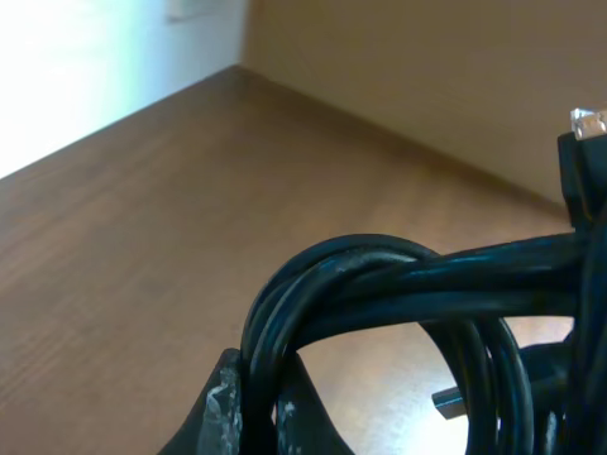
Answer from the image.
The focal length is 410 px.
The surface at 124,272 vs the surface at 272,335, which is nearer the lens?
the surface at 272,335
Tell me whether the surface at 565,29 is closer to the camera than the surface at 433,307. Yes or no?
no
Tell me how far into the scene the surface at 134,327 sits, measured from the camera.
about 39.7cm
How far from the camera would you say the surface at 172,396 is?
about 36.0cm
